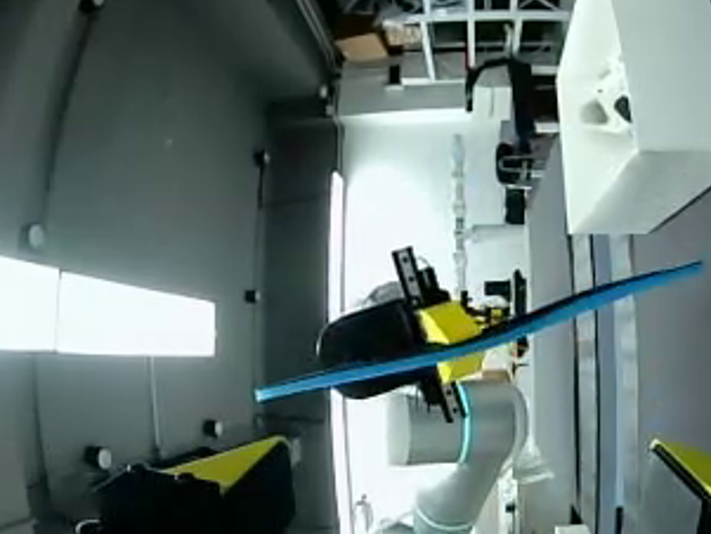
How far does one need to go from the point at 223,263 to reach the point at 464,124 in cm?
280.1

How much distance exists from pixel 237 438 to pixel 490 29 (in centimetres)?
466.9

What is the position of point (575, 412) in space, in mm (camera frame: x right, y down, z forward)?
(682, 471, 1417)

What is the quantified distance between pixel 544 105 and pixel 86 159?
331.9 centimetres

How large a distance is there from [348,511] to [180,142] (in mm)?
3914

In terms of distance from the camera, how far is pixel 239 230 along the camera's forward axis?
488.1 centimetres

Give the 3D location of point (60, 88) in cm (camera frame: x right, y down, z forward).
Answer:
(-187.1, -104.3, 251.2)

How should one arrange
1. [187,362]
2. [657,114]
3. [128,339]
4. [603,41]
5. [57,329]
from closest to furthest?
[657,114]
[603,41]
[57,329]
[128,339]
[187,362]

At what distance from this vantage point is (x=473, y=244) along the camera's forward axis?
14.052 ft

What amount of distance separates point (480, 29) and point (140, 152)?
3.241m

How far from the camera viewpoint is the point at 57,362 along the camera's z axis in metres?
2.561

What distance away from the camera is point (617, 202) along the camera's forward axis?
1.858ft

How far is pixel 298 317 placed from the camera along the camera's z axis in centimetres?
517.6

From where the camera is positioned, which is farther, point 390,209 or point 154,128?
point 390,209

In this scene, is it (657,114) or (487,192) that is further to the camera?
(487,192)

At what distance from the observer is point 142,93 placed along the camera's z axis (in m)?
3.322

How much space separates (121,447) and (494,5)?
4.626m

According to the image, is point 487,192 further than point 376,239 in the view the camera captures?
No

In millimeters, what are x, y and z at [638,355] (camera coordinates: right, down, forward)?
(519, 169, 802)

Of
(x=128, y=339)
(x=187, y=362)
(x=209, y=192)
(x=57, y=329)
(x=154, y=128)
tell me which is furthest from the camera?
(x=209, y=192)

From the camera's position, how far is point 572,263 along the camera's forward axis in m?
1.423

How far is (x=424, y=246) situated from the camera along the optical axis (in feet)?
16.362

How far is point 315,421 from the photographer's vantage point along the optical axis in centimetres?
501.3
